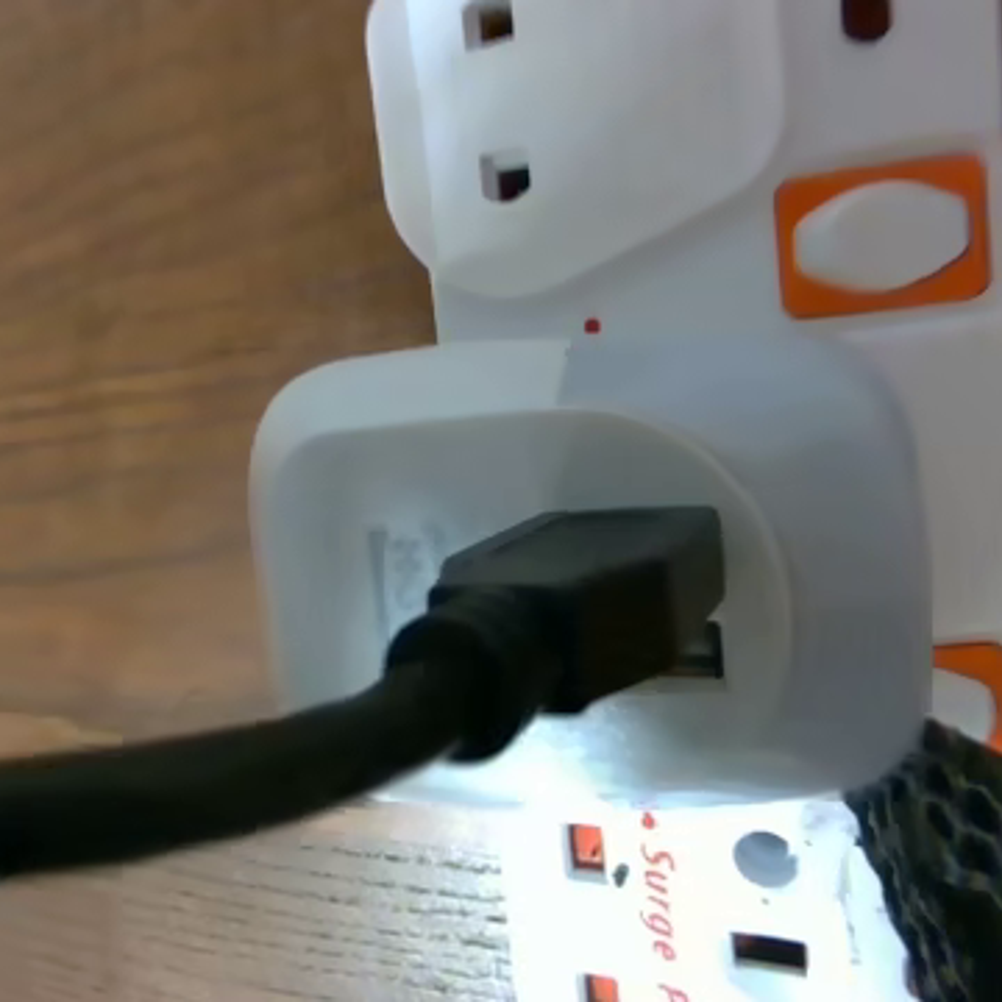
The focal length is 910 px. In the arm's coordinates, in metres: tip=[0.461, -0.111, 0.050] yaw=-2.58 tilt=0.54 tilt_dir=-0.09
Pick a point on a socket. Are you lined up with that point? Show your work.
Socket: pixel (669, 112)
Spot straight below the gripper: (537, 674)
Error right in the picture ≈ 0.022 m
Error up in the picture ≈ 0.077 m
Picture right, in the arm's axes = (cos(yaw), sin(yaw)) = (cos(-2.58), sin(-2.58)) = (-0.846, -0.533)
Picture up, in the arm's axes = (-sin(yaw), cos(yaw)) = (0.533, -0.846)
Move = error right × picture right + error up × picture up = 0.022 × (-0.846, -0.533) + 0.077 × (0.533, -0.846) = (0.022, -0.077) m
Target = tip + move = (0.461, -0.111) + (0.022, -0.077) = (0.483, -0.188) m
Distance to move = √(0.022² + (-0.077)²) = 0.080 m
Lined up (within 0.02 m)? 0.080 ≥ 0.02, so no
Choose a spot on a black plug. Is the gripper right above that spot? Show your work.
Black plug: pixel (580, 605)
Spot straight below the gripper: (537, 674)
Error right in the picture ≈ 0.027 m
Error up in the picture ≈ 0.033 m
Picture right, in the arm's axes = (cos(yaw), sin(yaw)) = (cos(-2.58), sin(-2.58)) = (-0.846, -0.533)
Picture up, in the arm's axes = (-sin(yaw), cos(yaw)) = (0.533, -0.846)
Move = error right × picture right + error up × picture up = 0.027 × (-0.846, -0.533) + 0.033 × (0.533, -0.846) = (-0.005, -0.042) m
Target = tip + move = (0.461, -0.111) + (-0.005, -0.042) = (0.456, -0.153) m
Distance to move = √((-0.005)² + (-0.042)²) = 0.042 m
Lined up (within 0.02 m)? 0.042 ≥ 0.02, so no
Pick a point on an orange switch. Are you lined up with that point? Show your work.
Orange switch: pixel (883, 229)
Spot straight below the gripper: (537, 674)
Error right in the picture ≈ 0.044 m
Error up in the picture ≈ 0.063 m
Picture right, in the arm's axes = (cos(yaw), sin(yaw)) = (cos(-2.58), sin(-2.58)) = (-0.846, -0.533)
Picture up, in the arm's axes = (-sin(yaw), cos(yaw)) = (0.533, -0.846)
Move = error right × picture right + error up × picture up = 0.044 × (-0.846, -0.533) + 0.063 × (0.533, -0.846) = (-0.004, -0.077) m
Target = tip + move = (0.461, -0.111) + (-0.004, -0.077) = (0.457, -0.188) m
Distance to move = √((-0.004)² + (-0.077)²) = 0.077 m
Lined up (within 0.02 m)? 0.077 ≥ 0.02, so no
